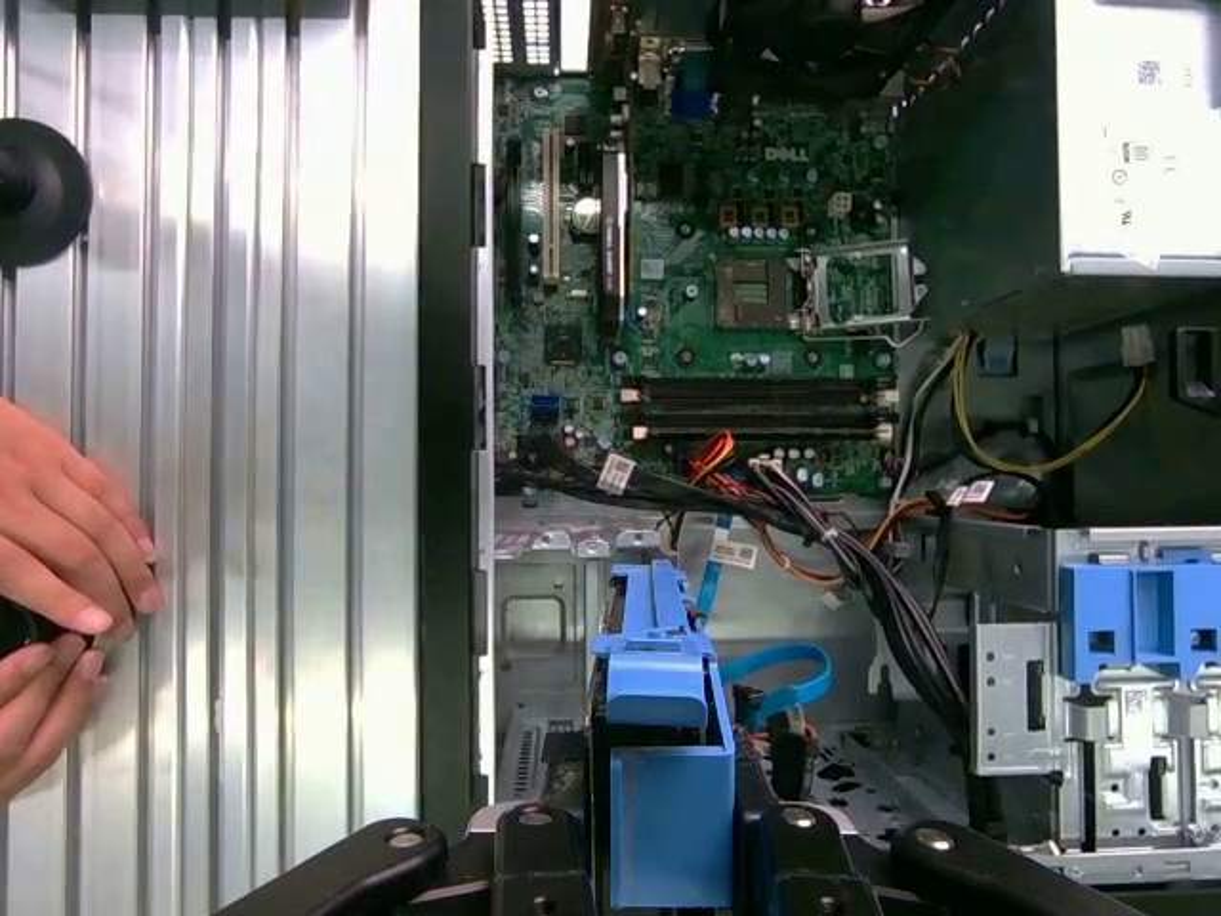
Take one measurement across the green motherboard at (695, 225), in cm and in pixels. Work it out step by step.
True size: about 20.6 cm
Edge pixels: (687, 453), (701, 93)
Size in the image = sqrt((701 - 687)^2 + (453 - 93)^2) = 360 px
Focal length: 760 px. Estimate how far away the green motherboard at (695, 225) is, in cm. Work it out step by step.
Distance = focal length * true size / size in the image = 760 * 20.6 / 360 = 43.5 cm
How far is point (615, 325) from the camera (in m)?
0.375
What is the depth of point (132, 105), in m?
0.440
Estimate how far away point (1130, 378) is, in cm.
39.7
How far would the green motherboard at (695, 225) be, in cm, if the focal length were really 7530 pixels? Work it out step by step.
Distance = focal length * true size / size in the image = 7530 * 20.6 / 360 = 430.9 cm
